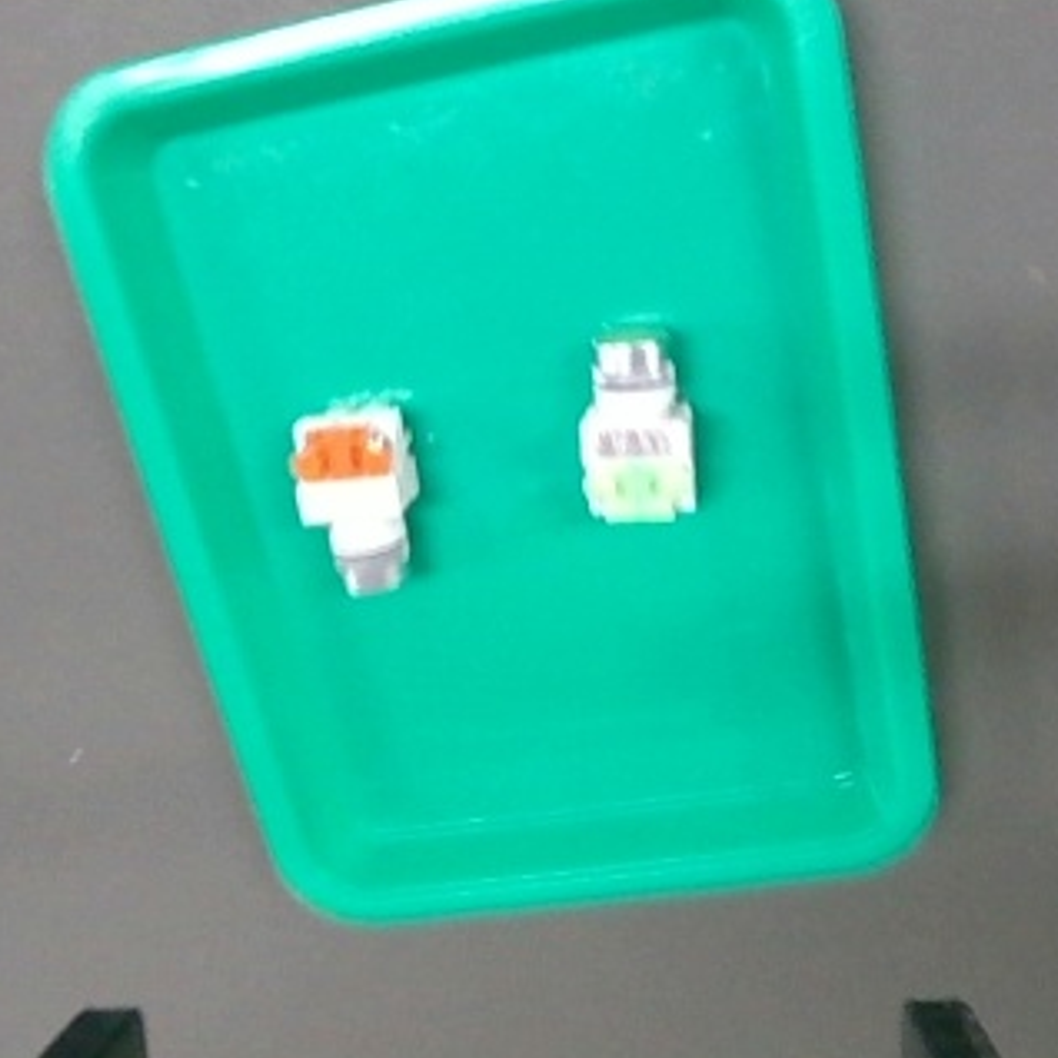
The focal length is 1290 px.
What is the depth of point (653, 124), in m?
0.427
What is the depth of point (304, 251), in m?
0.454
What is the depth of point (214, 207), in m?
0.452
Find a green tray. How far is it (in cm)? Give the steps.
Location: (397, 204)
Opposite edges: (148, 488), (886, 386)
Size in pixels = √((886 - 148)² + (488 - 386)²) = 745 px
True size ≈ 26.1 cm
Depth = focal length · true size / size in pixels = 1290 · 26.1 / 745 = 45.2 cm
